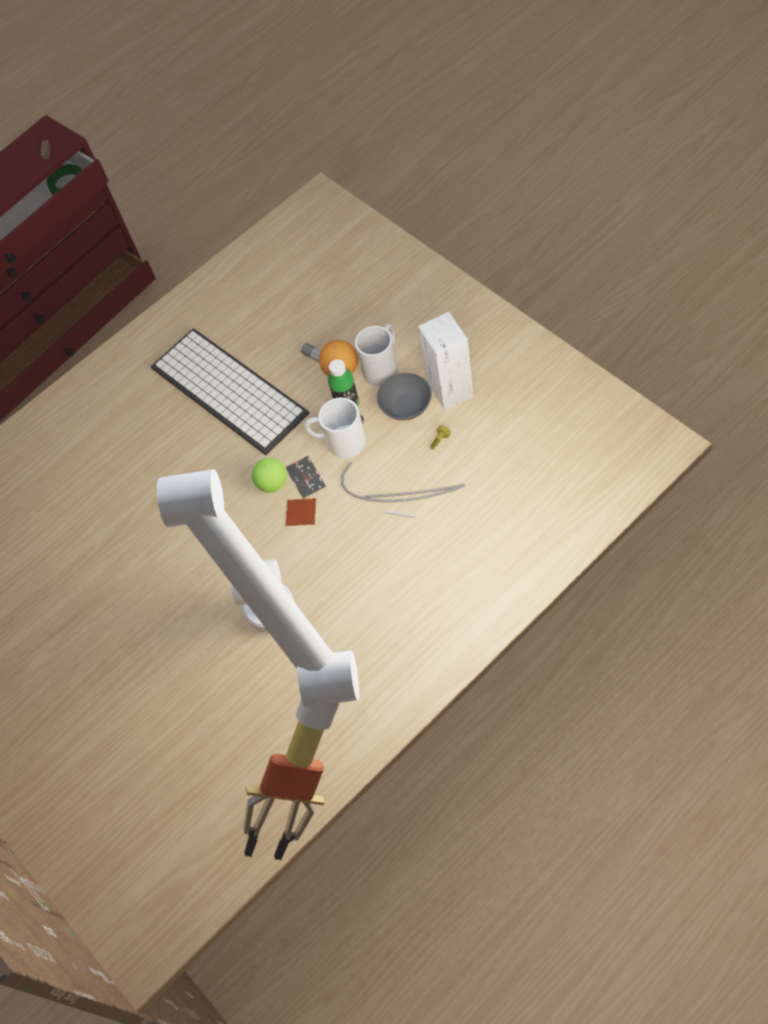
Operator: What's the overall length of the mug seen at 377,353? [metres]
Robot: 0.12 metres
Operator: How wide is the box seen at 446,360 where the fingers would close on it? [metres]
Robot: 0.09 metres
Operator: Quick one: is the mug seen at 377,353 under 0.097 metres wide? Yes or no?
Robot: Yes
